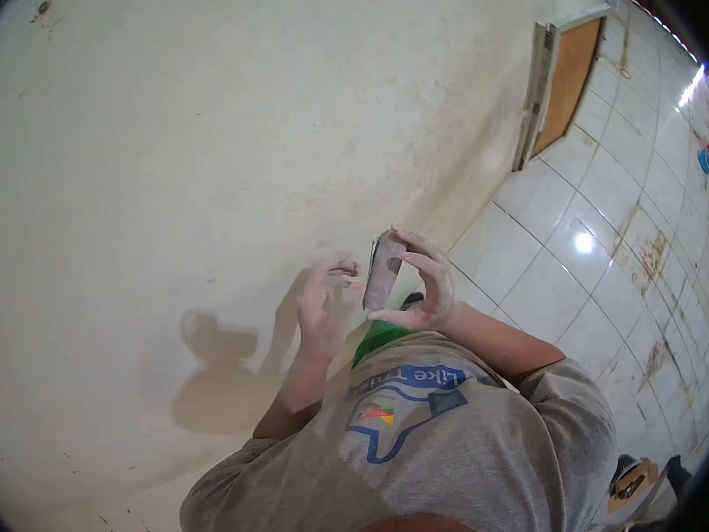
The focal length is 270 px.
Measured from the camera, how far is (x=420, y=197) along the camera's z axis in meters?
0.55

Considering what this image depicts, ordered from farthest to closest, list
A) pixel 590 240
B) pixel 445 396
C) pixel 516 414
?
pixel 590 240 → pixel 445 396 → pixel 516 414

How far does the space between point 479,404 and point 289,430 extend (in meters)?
0.27

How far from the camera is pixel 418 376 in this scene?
367 mm

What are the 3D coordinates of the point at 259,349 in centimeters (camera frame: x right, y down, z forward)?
(-18.7, 16.8, 50.3)

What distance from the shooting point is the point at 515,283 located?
3.757 ft

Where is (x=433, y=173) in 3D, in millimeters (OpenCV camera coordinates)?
(161, -185, 515)

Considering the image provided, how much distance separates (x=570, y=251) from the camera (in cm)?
100.9

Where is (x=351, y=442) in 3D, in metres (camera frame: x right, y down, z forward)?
(0.000, 0.183, 0.241)

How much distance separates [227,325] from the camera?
0.36m

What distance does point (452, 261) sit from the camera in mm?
1275

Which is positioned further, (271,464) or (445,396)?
(445,396)

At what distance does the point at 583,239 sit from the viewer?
0.99m

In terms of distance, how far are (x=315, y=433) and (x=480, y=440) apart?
0.607 ft

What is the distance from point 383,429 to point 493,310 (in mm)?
1103

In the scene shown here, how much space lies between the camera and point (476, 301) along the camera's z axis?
47.95 inches

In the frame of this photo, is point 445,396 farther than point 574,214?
No

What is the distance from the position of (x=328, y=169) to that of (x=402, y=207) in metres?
0.25

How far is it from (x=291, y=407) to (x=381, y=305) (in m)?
0.20

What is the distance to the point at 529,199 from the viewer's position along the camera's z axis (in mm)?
1104

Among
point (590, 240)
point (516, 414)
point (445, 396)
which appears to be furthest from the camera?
point (590, 240)

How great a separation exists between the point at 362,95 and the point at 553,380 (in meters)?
0.40
